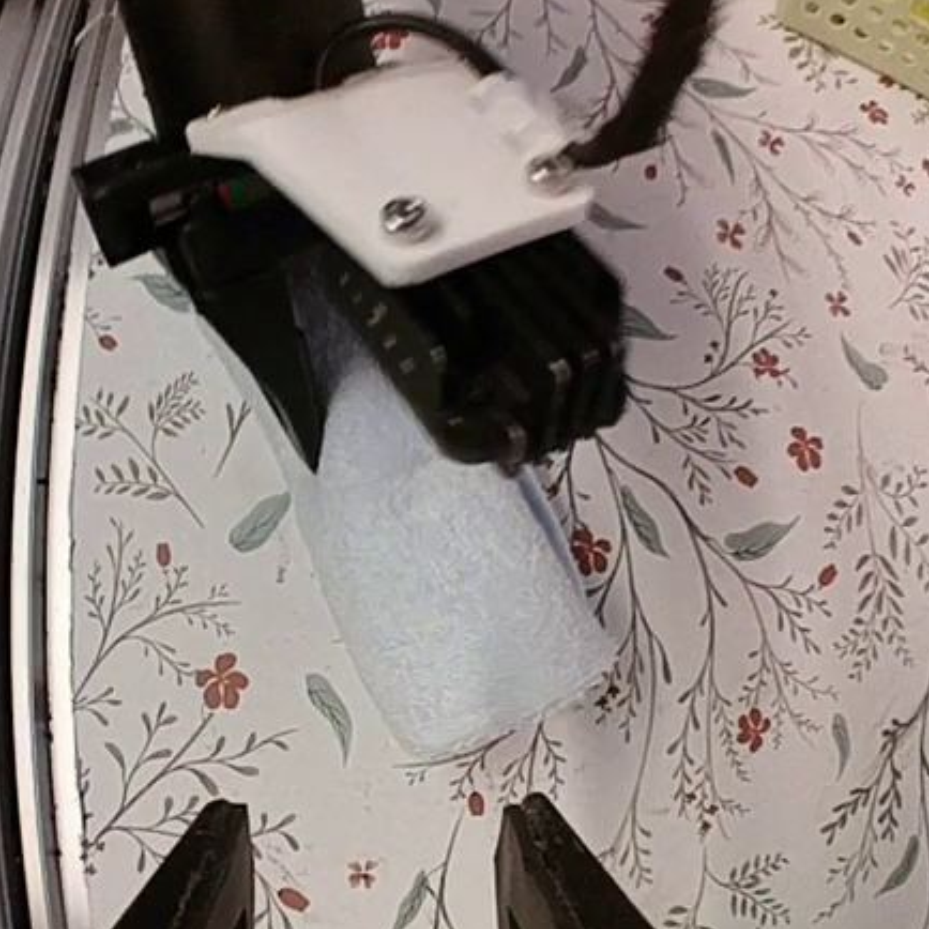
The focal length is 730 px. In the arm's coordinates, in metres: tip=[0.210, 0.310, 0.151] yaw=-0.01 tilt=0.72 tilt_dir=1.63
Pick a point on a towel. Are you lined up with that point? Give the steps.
Towel: pixel (450, 579)
Where the gripper would land, going straight down: (397, 749)
Error right in the image ≈ 0.015 m
Error up in the image ≈ 0.044 m
Image right, in the arm's axes = (cos(yaw), sin(yaw)) = (cos(-0.01), sin(-0.01)) = (1.000, -0.010)
Image up, in the arm's axes = (-sin(yaw), cos(yaw)) = (0.010, 1.000)
Move = error right × image right + error up × image up = 0.015 × (1.000, -0.010) + 0.044 × (0.010, 1.000) = (0.015, 0.044) m
Target = tip + move = (0.210, 0.310) + (0.015, 0.044) = (0.225, 0.354) m
Distance to move = √(0.015² + 0.044²) = 0.046 m
Lined up (within 0.02 m)? 0.046 ≥ 0.02, so no
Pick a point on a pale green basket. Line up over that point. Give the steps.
Pale green basket: pixel (906, 16)
Where the gripper would land, going straight down: (397, 749)
Error right in the image ≈ 0.261 m
Error up in the image ≈ 0.288 m
Image right, in the arm's axes = (cos(yaw), sin(yaw)) = (cos(-0.01), sin(-0.01)) = (1.000, -0.010)
Image up, in the arm's axes = (-sin(yaw), cos(yaw)) = (0.010, 1.000)
Move = error right × image right + error up × image up = 0.261 × (1.000, -0.010) + 0.288 × (0.010, 1.000) = (0.264, 0.285) m
Target = tip + move = (0.210, 0.310) + (0.264, 0.285) = (0.474, 0.595) m
Distance to move = √(0.264² + 0.285²) = 0.388 m
Lined up before moving (within 0.02 m)? 0.388 ≥ 0.02, so no
